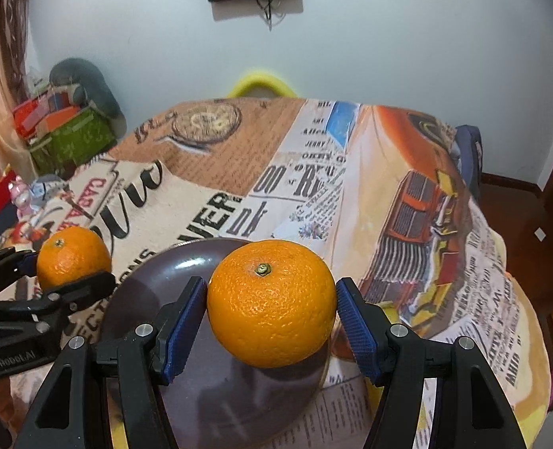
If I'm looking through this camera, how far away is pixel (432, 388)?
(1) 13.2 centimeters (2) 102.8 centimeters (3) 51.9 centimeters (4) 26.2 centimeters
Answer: 1
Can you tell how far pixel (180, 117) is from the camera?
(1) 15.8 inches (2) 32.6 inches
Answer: 1
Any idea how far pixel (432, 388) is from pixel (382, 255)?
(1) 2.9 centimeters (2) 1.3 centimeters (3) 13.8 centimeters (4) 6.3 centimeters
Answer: 3
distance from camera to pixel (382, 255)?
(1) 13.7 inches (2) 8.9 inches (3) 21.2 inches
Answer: 2
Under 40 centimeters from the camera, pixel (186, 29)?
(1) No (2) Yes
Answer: 1
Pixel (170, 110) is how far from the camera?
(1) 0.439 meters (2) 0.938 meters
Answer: 1
